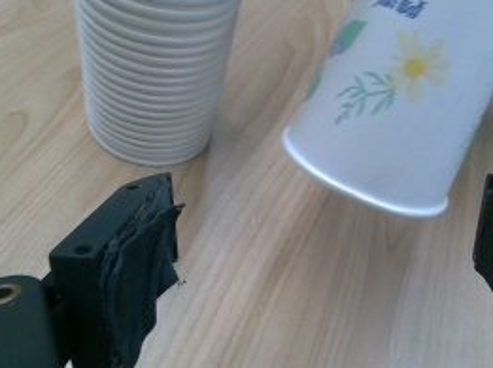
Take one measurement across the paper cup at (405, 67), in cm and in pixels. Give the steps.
Physical span ~ 5.5 cm
Opposite edges: (336, 38), (487, 101)
Apparent span = sqrt((487 - 336)**2 + (101 - 38)**2) = 164 px
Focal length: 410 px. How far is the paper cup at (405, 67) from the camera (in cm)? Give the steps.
Distance = focal length * physical span / apparent span = 410 * 5.5 / 164 = 13.8 cm
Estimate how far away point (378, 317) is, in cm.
21.2
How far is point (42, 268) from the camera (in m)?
0.179
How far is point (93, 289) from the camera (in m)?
0.067
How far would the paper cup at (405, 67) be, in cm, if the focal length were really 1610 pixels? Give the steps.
Distance = focal length * physical span / apparent span = 1610 * 5.5 / 164 = 54.0 cm
